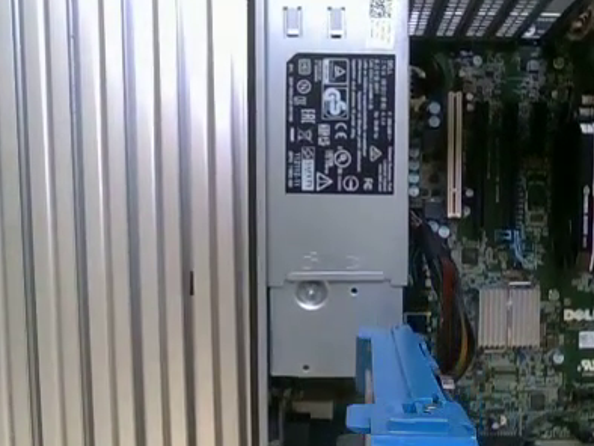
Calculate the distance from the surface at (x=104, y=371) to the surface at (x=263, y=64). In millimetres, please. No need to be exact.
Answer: Looks like 300 mm.
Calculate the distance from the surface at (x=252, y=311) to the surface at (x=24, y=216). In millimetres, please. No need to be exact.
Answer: Looks like 284 mm.
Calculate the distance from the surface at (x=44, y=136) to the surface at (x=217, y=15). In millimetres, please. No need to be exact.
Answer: Looks like 162 mm.
